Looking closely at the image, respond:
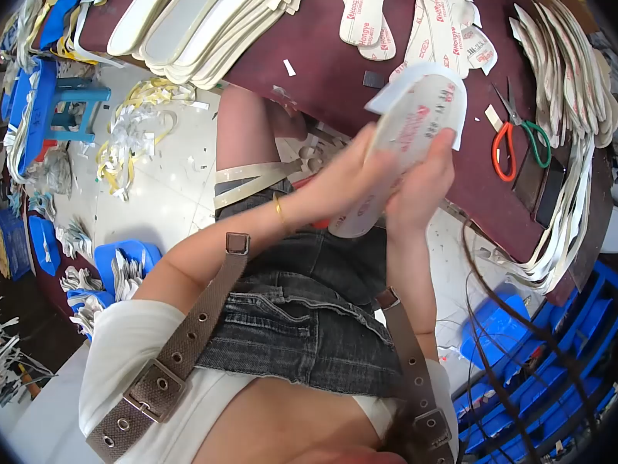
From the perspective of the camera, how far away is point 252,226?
261 millimetres

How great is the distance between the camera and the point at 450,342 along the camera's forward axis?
126.7 cm

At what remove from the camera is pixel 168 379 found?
0.114m

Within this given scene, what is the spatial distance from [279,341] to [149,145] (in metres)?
1.245

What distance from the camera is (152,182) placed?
103.9 cm

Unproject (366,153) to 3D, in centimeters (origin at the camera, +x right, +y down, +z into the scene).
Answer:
(5.6, -7.7, 21.9)

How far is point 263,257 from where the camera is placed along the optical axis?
376 mm

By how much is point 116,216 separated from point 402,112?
157.5cm

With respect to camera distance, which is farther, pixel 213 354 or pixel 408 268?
pixel 408 268

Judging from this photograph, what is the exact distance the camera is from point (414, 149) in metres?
0.215

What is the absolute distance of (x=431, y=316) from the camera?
0.985 feet

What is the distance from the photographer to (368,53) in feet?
0.859

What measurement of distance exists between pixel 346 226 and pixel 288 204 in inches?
3.67

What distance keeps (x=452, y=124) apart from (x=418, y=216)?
0.107 meters

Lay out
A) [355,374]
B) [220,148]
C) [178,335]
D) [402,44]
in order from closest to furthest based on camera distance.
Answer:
[178,335] → [355,374] → [402,44] → [220,148]

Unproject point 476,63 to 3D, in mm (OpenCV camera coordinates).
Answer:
(275, -267, 234)

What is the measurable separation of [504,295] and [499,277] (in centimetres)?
20.9

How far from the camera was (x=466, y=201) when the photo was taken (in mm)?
340

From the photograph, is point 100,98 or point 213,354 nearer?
point 213,354

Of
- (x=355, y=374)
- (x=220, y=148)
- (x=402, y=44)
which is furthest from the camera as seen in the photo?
(x=220, y=148)

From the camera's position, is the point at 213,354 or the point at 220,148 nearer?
the point at 213,354

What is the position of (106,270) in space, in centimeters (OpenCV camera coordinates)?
(-130.3, 26.0, 109.8)

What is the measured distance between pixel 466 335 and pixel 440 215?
90.6cm
